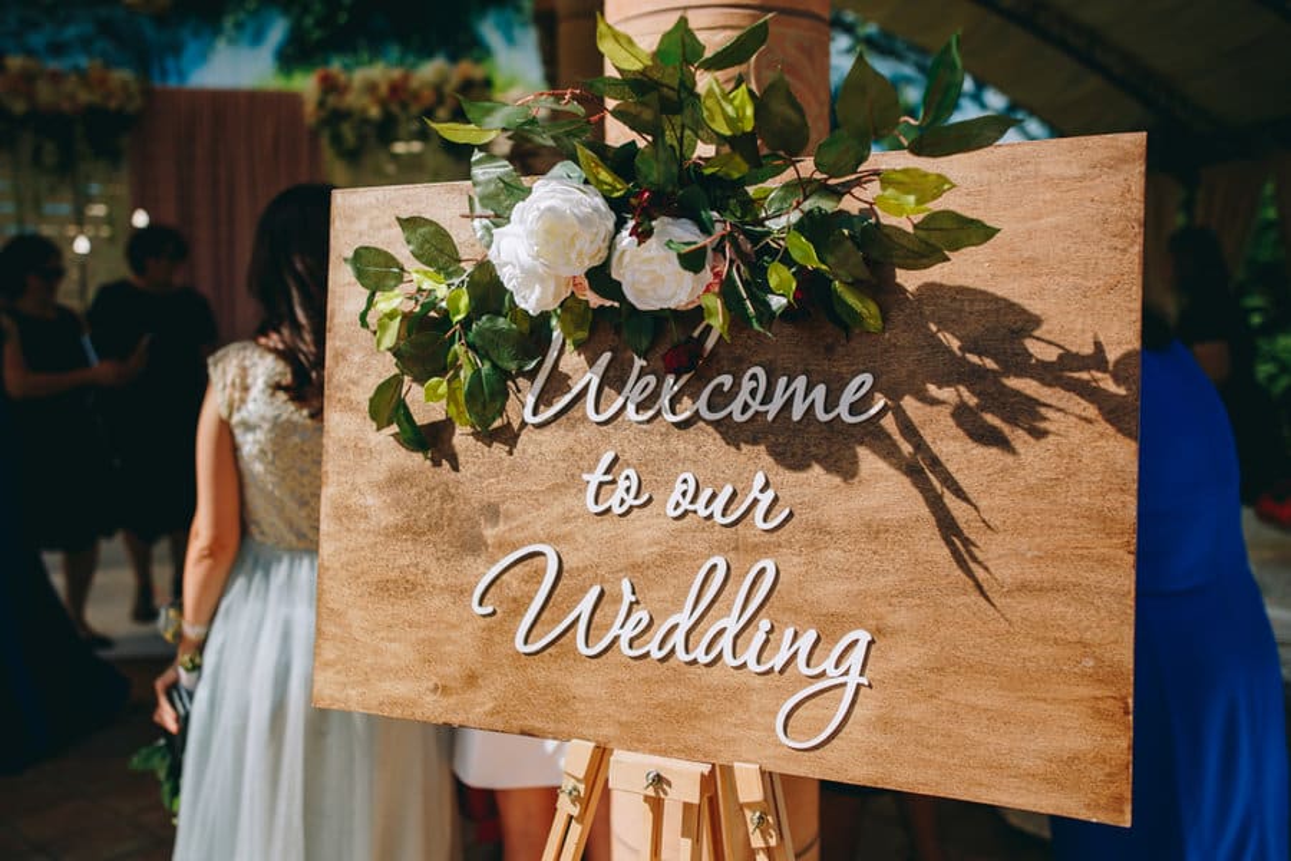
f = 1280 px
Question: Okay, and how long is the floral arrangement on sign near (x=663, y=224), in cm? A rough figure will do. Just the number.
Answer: 61

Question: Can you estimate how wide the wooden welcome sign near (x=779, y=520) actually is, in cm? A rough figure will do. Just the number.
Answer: 75

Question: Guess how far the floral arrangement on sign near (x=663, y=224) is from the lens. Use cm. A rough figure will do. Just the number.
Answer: 114

